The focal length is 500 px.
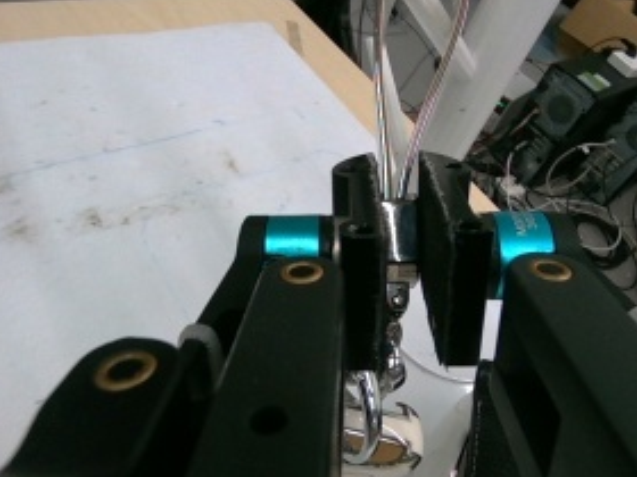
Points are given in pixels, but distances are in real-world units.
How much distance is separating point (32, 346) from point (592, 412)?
10.37 inches

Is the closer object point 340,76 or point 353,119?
point 353,119

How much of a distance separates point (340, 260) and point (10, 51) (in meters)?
0.393

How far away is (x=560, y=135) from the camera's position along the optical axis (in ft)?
4.398

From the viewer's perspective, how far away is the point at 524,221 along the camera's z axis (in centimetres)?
8.9

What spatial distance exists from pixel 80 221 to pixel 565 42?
235.7 cm

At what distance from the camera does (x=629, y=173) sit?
1.412 m

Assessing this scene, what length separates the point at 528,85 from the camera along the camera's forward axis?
155.6 centimetres

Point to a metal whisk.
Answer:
(419, 78)

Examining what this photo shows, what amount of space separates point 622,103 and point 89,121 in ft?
4.807

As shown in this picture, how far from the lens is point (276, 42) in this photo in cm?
47.0

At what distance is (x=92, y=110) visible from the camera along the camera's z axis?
35.8cm

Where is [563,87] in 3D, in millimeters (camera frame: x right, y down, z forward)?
(673, -416, 1297)

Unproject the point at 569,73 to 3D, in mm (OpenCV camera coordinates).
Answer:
(681, -447, 1274)

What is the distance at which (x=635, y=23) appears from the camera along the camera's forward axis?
1.895 metres

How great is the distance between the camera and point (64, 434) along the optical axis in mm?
51

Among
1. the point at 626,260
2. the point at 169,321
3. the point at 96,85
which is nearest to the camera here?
the point at 169,321

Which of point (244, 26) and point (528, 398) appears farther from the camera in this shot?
point (244, 26)
